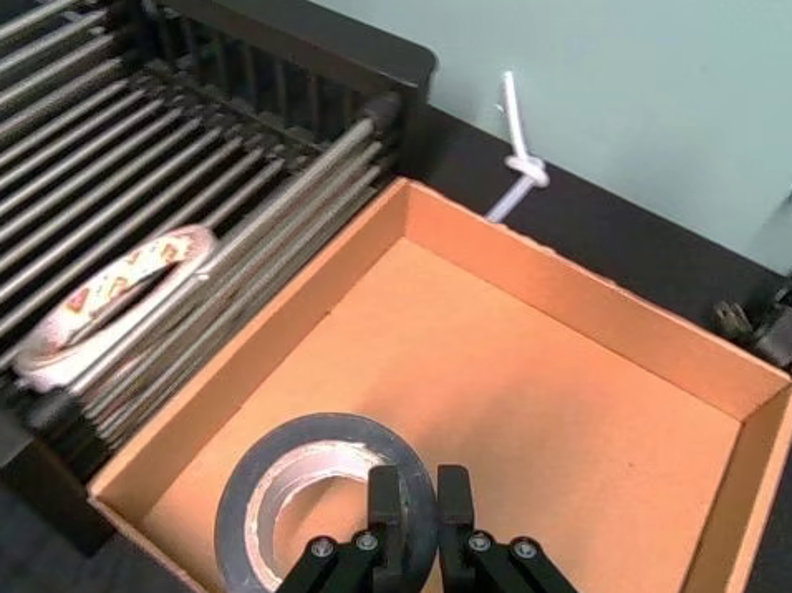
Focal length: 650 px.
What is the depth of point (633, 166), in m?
0.37
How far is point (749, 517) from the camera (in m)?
0.23
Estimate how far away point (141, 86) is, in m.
0.41
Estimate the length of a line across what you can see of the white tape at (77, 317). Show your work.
Physical size ~ 8.9 cm
Opposite edges: (25, 378), (195, 226)
Size in the image = sqrt((195 - 25)**2 + (378 - 226)**2) = 228 px
